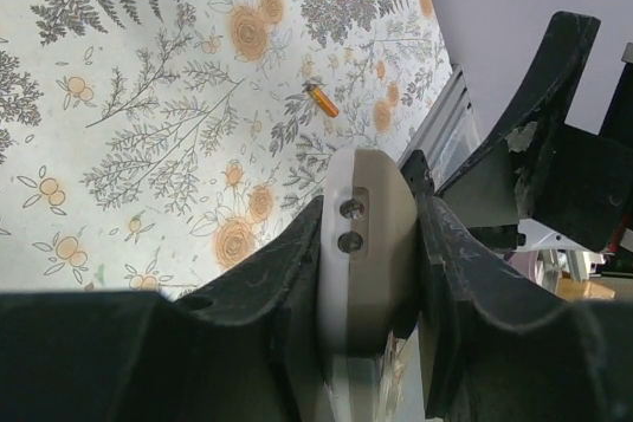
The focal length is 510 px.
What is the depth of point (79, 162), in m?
0.298
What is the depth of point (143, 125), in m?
0.335
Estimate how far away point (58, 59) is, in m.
0.290
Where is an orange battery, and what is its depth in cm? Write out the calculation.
Position in the image: (314, 90)
Edges: (307, 84), (336, 116)
Size in pixels = √((336 − 307)² + (116 − 84)²) = 43 px
Real size ≈ 4.3 cm
Distance = focal length × real size / size in pixels = 510 × 4.3 / 43 = 51.0 cm
